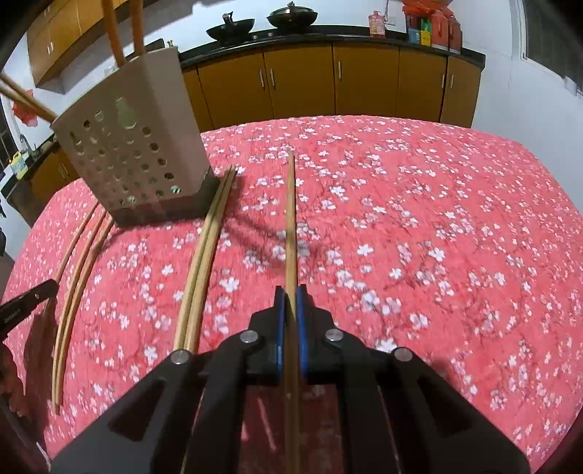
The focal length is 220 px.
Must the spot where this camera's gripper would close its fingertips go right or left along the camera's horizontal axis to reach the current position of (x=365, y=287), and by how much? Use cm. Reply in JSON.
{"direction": "right", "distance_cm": 4.4}

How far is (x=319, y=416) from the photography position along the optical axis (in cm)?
8.5

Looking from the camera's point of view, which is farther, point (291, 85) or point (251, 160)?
point (291, 85)

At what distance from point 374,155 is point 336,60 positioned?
1149 mm

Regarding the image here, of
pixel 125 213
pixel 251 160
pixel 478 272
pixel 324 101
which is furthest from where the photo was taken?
pixel 324 101

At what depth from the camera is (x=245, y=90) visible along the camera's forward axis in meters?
1.05

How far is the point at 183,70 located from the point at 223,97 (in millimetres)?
311

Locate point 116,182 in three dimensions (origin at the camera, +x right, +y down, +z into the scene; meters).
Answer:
(-0.156, -0.050, 0.151)

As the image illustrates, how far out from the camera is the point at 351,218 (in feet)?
0.54

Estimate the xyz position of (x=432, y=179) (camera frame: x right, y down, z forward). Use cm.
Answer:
(14.4, -6.0, 19.0)

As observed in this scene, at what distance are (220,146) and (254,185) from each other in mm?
113

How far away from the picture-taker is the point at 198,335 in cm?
11.9

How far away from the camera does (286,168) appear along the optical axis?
0.22 meters

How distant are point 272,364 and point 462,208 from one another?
7.97 inches

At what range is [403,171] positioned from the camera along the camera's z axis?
201 mm

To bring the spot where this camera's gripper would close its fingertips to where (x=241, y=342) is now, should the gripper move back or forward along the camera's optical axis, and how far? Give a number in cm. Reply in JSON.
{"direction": "back", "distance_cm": 5.7}

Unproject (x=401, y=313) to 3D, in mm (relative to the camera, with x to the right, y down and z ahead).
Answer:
(65, 44, 115)

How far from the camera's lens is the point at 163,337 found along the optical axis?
119mm

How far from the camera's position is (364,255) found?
143 mm

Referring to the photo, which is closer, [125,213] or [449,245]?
[449,245]

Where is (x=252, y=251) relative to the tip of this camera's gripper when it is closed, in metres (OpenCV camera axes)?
(-0.028, -0.027, 0.027)

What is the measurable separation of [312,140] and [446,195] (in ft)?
0.54

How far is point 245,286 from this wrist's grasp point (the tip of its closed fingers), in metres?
0.03

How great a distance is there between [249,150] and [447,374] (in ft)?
0.93

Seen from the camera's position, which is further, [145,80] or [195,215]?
[195,215]

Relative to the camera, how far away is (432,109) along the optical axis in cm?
112.3

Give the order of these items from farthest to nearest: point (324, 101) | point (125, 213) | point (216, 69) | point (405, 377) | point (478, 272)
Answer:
1. point (324, 101)
2. point (216, 69)
3. point (125, 213)
4. point (478, 272)
5. point (405, 377)
